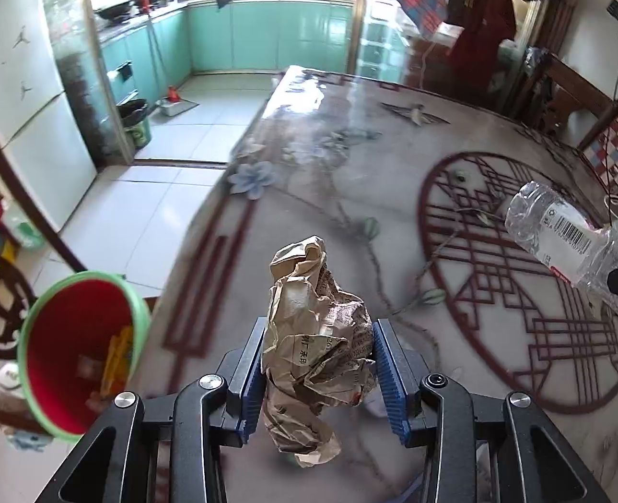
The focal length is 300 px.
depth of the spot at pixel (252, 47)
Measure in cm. Looks like 203.6 centimeters.
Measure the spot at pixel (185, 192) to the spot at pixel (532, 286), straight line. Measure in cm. 142.4 centimeters or so.
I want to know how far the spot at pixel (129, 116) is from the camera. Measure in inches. Depth: 53.4 inches.
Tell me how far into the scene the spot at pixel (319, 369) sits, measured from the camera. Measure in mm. Roughly 92 millimeters from the viewpoint.
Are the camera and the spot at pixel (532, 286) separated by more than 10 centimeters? Yes.
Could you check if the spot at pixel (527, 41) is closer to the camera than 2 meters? Yes.
